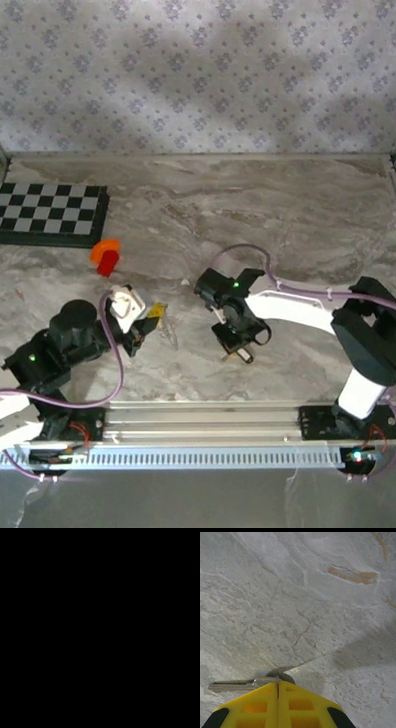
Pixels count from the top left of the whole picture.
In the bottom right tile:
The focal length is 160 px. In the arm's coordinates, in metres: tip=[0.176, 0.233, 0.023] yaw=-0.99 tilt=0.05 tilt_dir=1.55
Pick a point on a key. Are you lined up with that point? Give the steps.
Key: at (232, 686)
Where the gripper would land: (278, 676)
Gap right in the image ~ -0.031 m
Gap up in the image ~ -0.009 m
Image right, in the arm's axes = (cos(yaw), sin(yaw)) = (cos(-0.99), sin(-0.99)) = (0.549, -0.836)
Image up, in the arm's axes = (-sin(yaw), cos(yaw)) = (0.836, 0.549)
Move = gap right * image right + gap up * image up = -0.031 * (0.549, -0.836) + (-0.009) * (0.836, 0.549) = (-0.025, 0.021) m
New position = tip + move = (0.176, 0.233) + (-0.025, 0.021) = (0.151, 0.254) m
Length of the move = sqrt((-0.025)**2 + 0.021**2) = 0.033 m
Lined up (within 0.02 m)? 0.033 >= 0.02, so no
